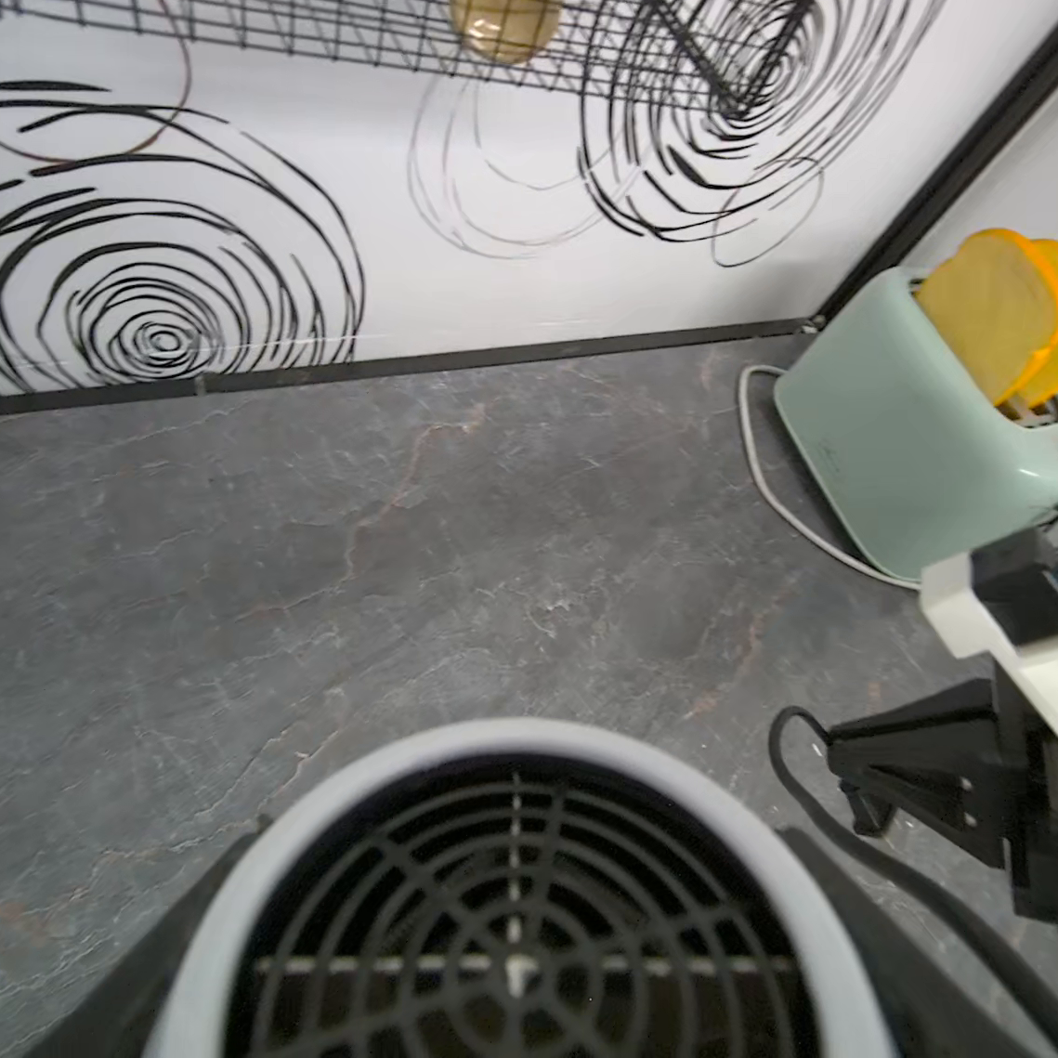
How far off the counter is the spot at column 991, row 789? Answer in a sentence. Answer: It's 7.4 in up.
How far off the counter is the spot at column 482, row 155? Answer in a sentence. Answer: Its height is 6.3 in.
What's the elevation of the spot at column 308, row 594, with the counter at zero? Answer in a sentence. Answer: Its height is 0.0 in.
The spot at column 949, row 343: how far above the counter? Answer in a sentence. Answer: Its height is 6.6 in.
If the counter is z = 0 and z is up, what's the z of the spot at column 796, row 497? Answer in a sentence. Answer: Its height is 0.0 in.
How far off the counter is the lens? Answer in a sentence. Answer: It's 16.0 in up.
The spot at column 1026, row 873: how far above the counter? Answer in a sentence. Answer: It's 7.1 in up.
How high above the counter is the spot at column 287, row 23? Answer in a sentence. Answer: It's 8.9 in up.
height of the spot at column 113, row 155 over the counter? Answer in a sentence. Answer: Its height is 5.9 in.
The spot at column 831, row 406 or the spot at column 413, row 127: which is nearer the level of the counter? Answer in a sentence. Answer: It's the spot at column 831, row 406.
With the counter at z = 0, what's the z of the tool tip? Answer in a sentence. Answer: The tips are 11.9 in up.
